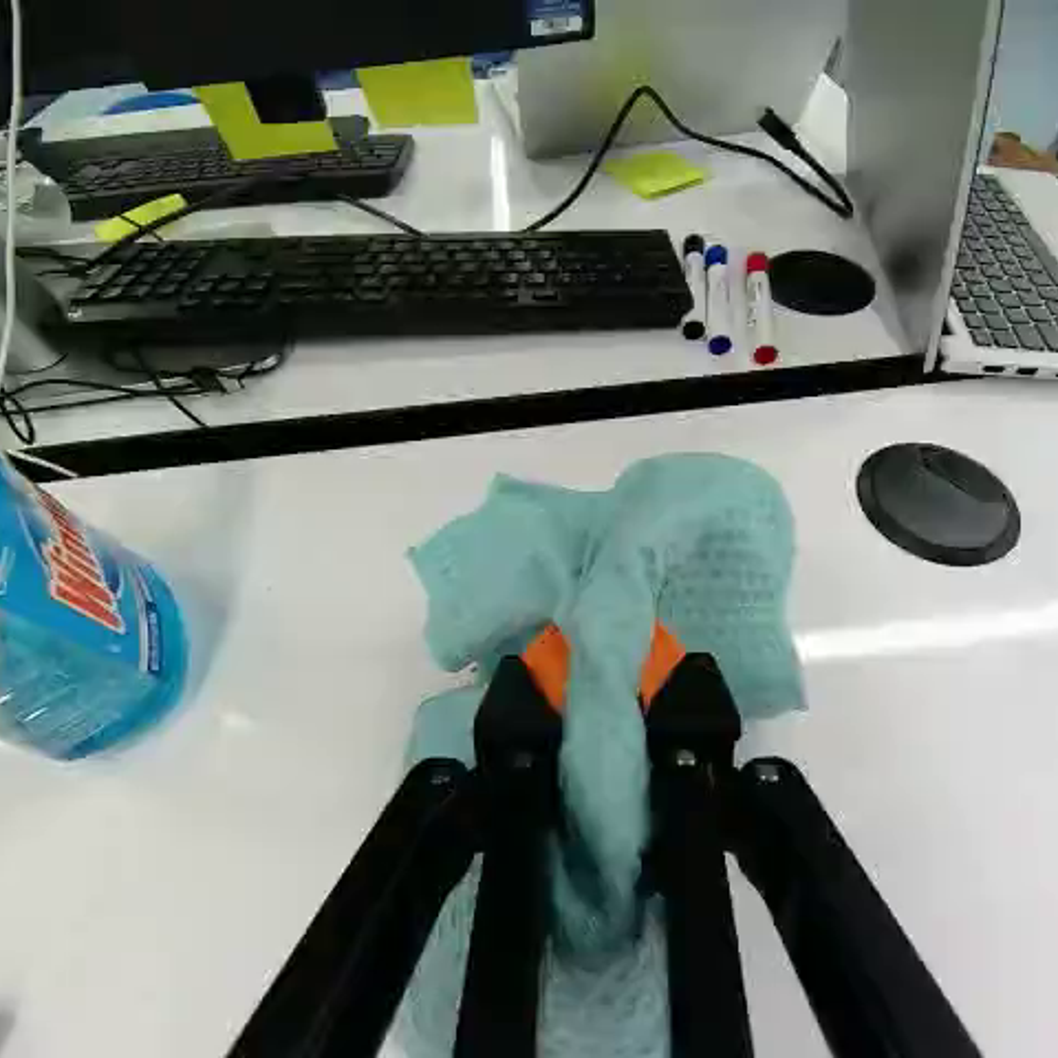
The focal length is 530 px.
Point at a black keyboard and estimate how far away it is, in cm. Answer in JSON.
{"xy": [567, 281], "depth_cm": 37.7}
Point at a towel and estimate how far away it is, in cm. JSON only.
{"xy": [684, 545], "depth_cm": 16.5}
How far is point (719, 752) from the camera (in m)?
0.12
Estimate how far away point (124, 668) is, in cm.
21.6
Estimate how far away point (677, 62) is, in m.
0.48
